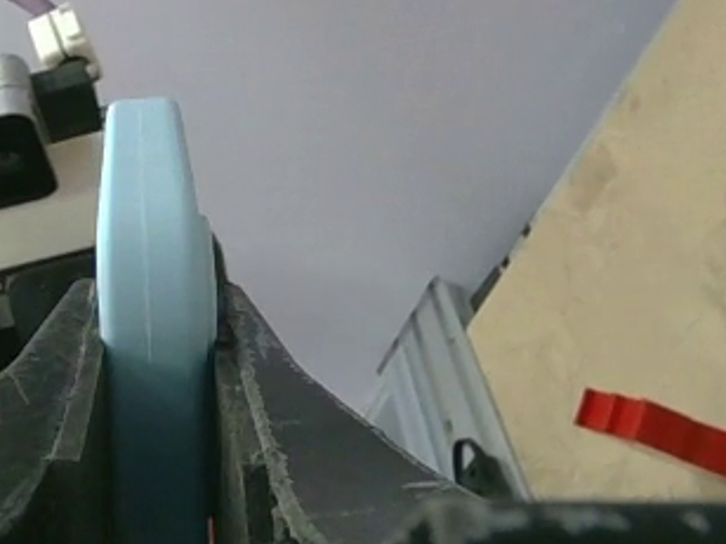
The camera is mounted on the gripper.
Question: Please report the distance between the lens and point (196, 387). In millimetres, please. Digits only.
Answer: 115

Question: Is point (364, 507) at less than 120 mm from the camera? True or false?
Answer: True

Question: Need to know if point (121, 203) is further from the camera than point (710, 217). True or false?
Answer: False

Question: Please report the distance between the lens and point (123, 236). In millimetres, please. Digits only.
Answer: 117

Question: What's the range from the camera to point (225, 352), in millimetres? Digits only.
Answer: 113

Question: Could you estimate how far point (291, 184) is from the camera, in millimetres? Digits only.
Answer: 805

Question: Find the real distance, not the image one, between point (225, 352) and point (364, 507). In millimetres, please. Digits only.
Answer: 41

